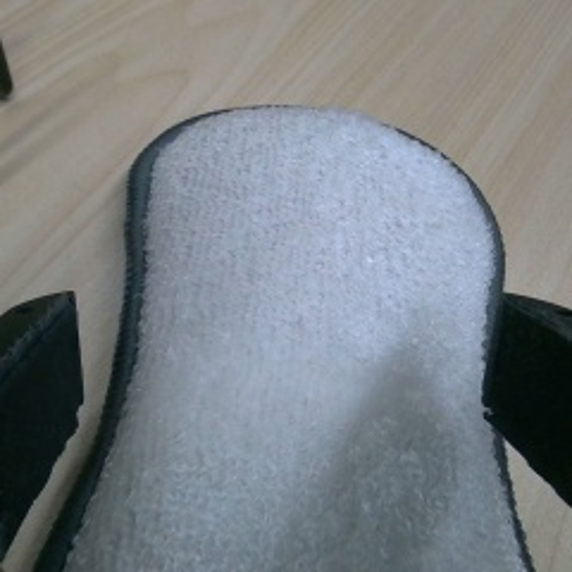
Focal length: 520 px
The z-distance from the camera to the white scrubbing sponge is 0.118 m.
